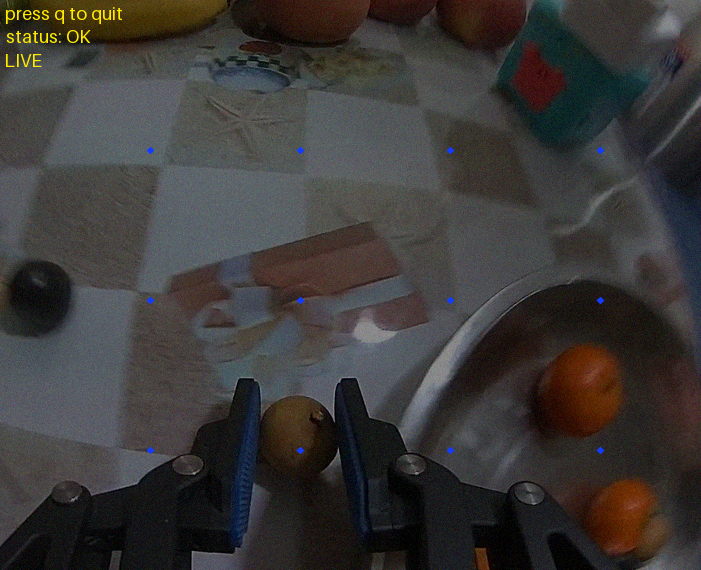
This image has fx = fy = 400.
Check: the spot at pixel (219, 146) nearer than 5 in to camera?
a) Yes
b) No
b) No
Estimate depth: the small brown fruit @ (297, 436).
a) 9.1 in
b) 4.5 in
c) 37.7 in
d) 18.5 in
b) 4.5 in
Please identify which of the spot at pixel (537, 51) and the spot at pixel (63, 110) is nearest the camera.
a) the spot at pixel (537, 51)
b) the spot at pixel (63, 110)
b) the spot at pixel (63, 110)
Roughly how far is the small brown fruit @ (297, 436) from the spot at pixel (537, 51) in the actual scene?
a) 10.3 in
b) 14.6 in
a) 10.3 in
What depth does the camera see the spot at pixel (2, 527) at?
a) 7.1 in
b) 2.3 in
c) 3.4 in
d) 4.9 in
c) 3.4 in
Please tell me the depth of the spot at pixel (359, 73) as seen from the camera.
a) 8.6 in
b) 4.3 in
a) 8.6 in
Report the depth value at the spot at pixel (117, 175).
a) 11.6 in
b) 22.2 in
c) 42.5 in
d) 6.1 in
d) 6.1 in
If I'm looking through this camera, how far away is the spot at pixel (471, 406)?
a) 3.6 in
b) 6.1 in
b) 6.1 in
